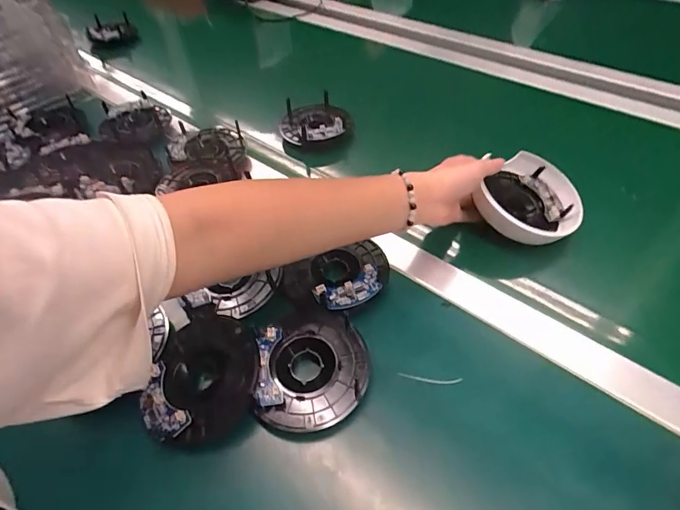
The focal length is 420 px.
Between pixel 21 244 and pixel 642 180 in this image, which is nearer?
pixel 21 244

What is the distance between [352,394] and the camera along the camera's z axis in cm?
32.2

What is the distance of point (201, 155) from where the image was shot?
20.85 inches

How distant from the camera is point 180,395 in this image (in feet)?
1.066

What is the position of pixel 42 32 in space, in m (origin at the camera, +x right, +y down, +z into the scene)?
(-0.448, -0.334, 0.624)

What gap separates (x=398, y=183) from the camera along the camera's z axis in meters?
0.356

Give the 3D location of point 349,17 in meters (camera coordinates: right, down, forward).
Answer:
(0.022, -0.566, 0.988)

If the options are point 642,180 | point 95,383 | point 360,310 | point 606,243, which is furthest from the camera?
point 606,243

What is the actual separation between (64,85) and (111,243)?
58.4 centimetres

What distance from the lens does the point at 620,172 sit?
2.485 feet

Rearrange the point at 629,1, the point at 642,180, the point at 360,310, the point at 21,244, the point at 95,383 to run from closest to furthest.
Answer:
the point at 21,244 → the point at 95,383 → the point at 360,310 → the point at 642,180 → the point at 629,1

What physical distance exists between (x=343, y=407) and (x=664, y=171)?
0.725 m

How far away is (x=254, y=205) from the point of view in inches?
10.81

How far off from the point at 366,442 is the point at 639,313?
2.489 ft

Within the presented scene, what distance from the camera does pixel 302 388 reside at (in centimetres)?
32.9

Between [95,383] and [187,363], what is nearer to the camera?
[95,383]

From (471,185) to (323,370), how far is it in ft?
0.719

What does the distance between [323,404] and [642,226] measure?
0.744 meters

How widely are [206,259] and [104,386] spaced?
0.328 feet

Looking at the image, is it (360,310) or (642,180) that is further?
(642,180)

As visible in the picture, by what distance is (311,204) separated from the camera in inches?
11.54

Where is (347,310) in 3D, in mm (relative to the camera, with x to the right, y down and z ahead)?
(6, 49, 367)

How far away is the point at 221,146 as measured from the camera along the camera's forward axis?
552mm
